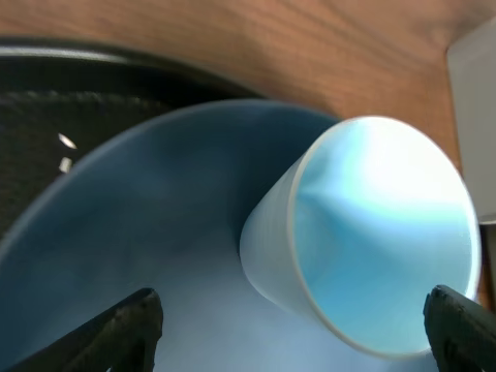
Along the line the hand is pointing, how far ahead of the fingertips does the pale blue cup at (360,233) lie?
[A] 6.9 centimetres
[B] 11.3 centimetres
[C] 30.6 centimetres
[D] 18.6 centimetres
A
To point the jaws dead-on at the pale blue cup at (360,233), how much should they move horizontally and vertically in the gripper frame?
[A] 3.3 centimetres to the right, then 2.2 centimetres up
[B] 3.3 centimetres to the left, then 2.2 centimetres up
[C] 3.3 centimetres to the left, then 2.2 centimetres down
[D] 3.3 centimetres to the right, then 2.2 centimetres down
D
